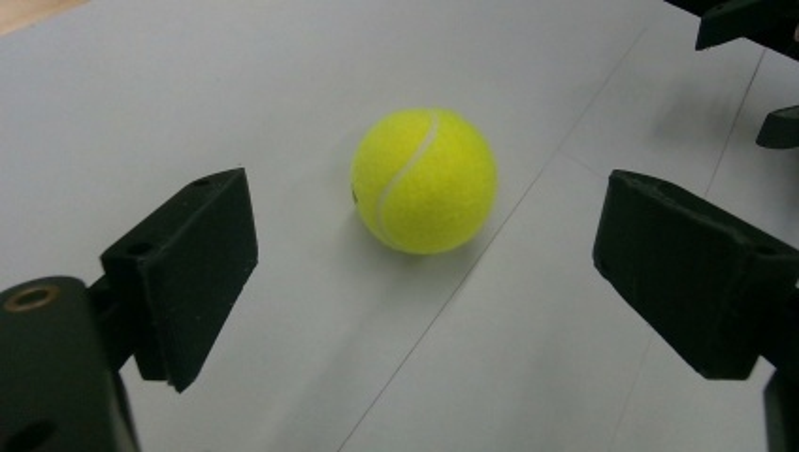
Does a 31 mm opening suffice to grasp the yellow-green tennis ball across its width? True or false?
Answer:
False
